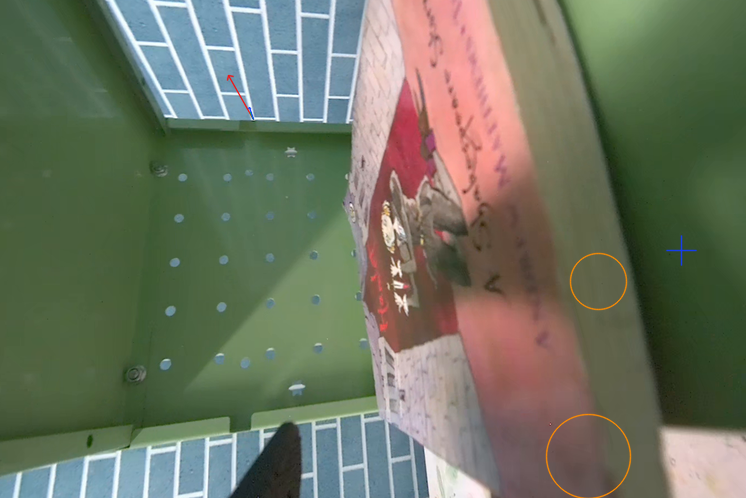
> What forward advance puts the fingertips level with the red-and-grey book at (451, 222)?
about 21 millimeters
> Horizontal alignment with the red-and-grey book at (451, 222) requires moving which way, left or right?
right
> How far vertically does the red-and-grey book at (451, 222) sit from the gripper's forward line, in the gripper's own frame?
46 millimeters up
